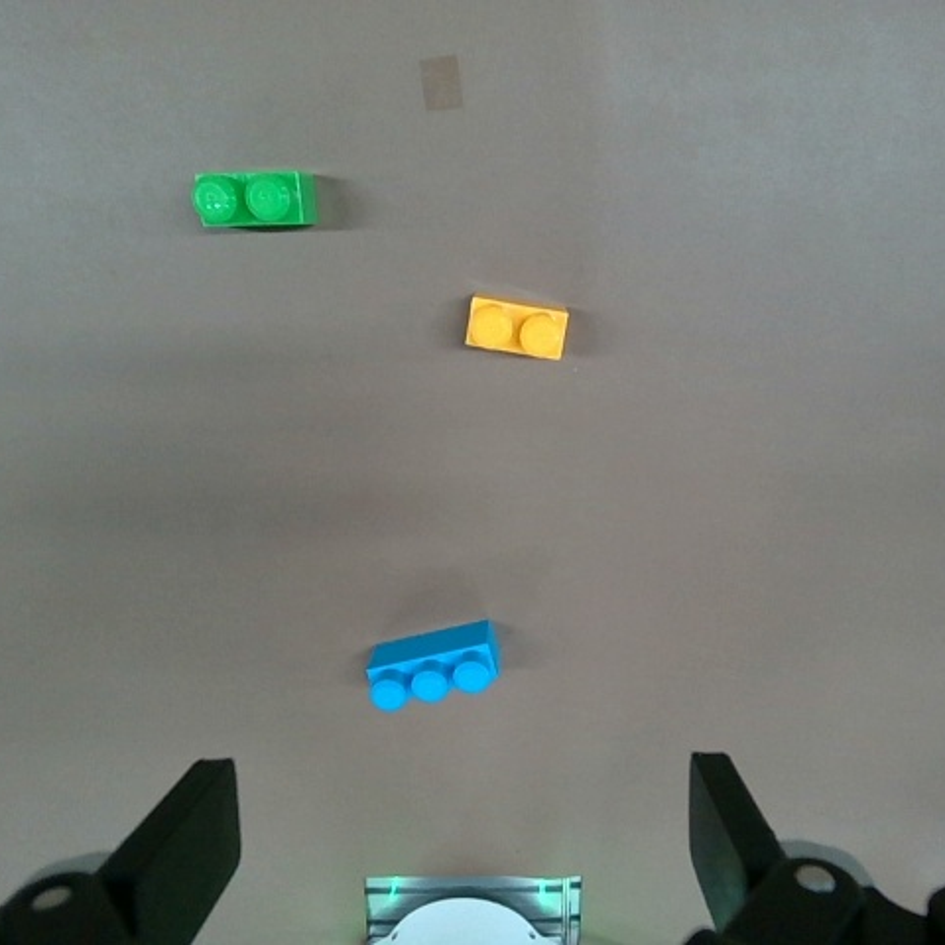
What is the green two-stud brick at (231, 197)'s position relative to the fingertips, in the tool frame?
16 centimetres left, 20 centimetres up, 30 centimetres forward
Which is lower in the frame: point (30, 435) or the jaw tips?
The jaw tips
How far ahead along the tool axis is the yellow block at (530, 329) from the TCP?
About 33 centimetres
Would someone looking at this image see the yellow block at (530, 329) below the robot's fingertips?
No
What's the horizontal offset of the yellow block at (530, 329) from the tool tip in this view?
2 centimetres right
